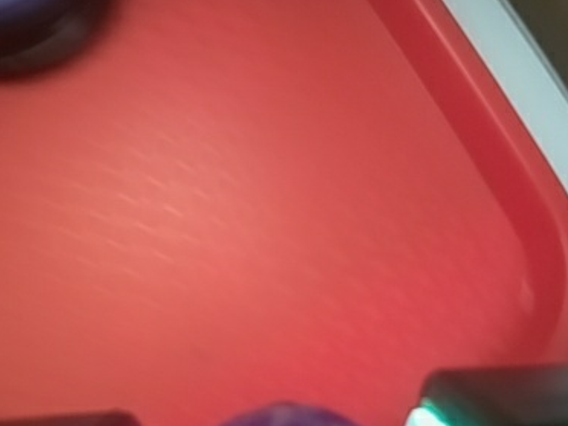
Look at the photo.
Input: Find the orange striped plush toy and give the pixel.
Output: I don't see the orange striped plush toy anywhere in the frame.
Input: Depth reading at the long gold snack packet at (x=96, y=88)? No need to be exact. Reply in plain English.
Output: I'd need a view that shows the long gold snack packet, and this one doesn't.
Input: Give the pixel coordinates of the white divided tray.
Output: This photo doesn't show any white divided tray.
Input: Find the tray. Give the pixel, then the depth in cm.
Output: (x=278, y=243), 19 centimeters
